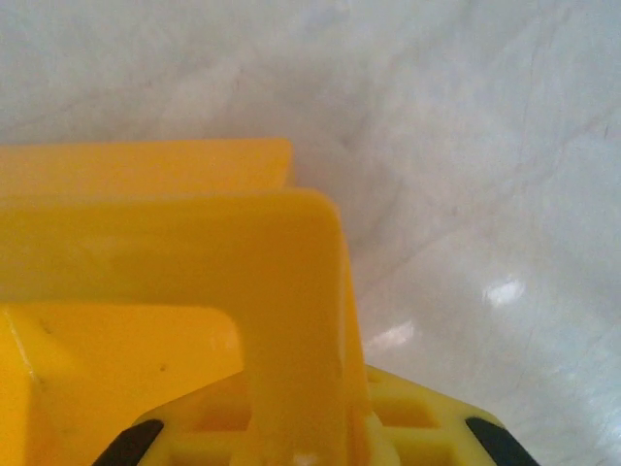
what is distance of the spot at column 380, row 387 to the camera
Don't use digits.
Seven centimetres.
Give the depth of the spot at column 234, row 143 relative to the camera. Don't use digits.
Twelve centimetres.
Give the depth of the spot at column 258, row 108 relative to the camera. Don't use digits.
Eleven centimetres.
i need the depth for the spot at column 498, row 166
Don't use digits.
Twelve centimetres.
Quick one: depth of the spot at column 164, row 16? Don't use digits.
Eleven centimetres.
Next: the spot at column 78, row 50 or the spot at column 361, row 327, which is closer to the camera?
The spot at column 78, row 50.
